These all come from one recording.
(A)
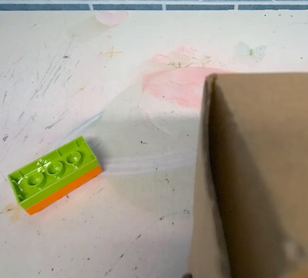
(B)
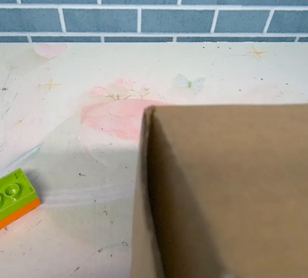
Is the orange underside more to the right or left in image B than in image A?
left

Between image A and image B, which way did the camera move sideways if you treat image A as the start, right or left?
right

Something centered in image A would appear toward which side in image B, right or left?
left

